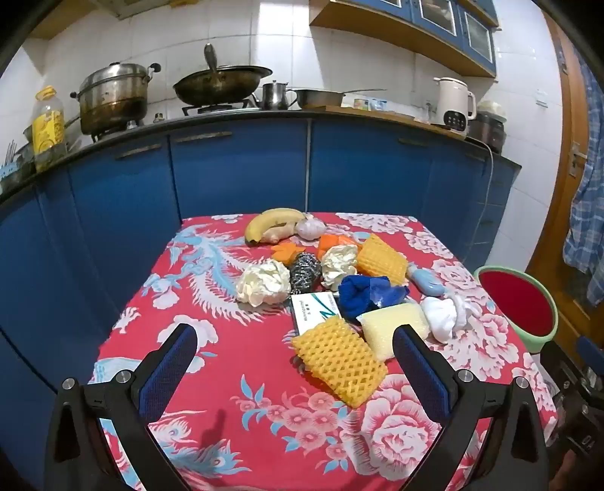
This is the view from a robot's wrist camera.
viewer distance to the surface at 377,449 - 13.6 centimeters
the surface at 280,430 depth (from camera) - 15.6 centimeters
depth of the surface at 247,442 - 14.4 centimeters
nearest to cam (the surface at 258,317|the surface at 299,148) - The surface at 258,317
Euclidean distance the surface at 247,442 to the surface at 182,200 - 61.4 centimeters
